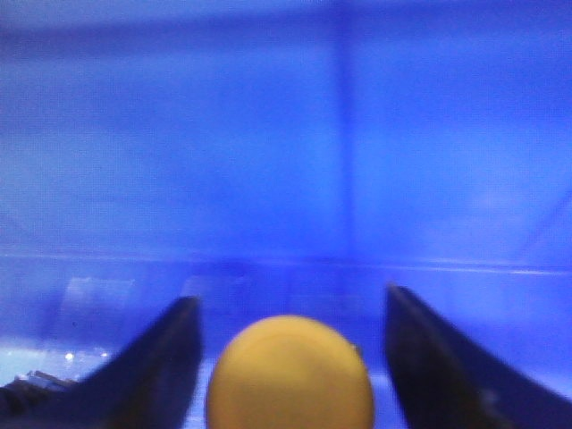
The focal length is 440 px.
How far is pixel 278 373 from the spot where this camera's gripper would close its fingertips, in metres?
0.018

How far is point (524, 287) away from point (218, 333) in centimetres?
12.7

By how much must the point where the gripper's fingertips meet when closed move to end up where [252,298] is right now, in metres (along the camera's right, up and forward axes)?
(-0.016, -0.009, 0.076)

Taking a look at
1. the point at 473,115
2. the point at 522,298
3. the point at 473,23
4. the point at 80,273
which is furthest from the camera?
the point at 80,273

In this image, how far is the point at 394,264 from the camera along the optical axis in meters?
0.192

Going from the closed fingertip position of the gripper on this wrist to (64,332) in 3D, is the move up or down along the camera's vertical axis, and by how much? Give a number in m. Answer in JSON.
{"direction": "down", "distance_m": 0.025}

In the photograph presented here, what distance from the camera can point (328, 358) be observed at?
3.95 inches

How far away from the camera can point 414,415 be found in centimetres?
8.3

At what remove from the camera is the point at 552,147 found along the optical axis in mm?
118

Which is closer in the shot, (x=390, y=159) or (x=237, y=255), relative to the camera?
(x=390, y=159)

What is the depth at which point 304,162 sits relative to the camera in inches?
5.24

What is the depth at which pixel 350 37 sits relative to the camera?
93mm

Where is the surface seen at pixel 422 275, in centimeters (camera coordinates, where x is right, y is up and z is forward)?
(5.9, -3.0, 18.8)

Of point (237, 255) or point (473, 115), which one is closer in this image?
point (473, 115)

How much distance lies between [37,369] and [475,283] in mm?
188

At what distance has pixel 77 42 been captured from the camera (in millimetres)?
101

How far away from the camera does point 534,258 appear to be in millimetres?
178

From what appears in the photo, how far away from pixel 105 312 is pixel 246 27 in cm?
15.5

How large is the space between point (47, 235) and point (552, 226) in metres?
0.207

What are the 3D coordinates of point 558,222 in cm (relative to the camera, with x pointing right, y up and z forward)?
(9.4, -0.6, 15.2)

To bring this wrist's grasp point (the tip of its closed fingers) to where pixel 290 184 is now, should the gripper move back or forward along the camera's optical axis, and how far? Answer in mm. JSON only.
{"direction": "forward", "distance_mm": 28}

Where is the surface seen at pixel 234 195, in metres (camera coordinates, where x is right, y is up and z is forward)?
(-0.017, 0.003, 0.155)

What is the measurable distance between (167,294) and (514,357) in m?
0.144

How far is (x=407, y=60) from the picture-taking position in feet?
0.318

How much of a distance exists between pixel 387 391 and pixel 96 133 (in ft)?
0.346

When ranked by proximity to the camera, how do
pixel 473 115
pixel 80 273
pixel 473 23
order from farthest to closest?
pixel 80 273
pixel 473 115
pixel 473 23
